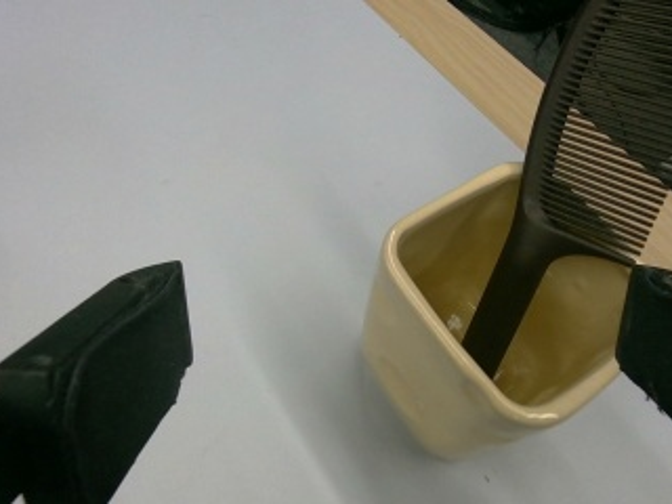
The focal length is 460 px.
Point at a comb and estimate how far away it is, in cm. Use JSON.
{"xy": [652, 55], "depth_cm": 14.3}
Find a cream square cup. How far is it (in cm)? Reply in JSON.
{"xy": [465, 410], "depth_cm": 14.8}
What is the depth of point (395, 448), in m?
0.225
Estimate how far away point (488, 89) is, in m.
0.378
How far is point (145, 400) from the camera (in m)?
0.073
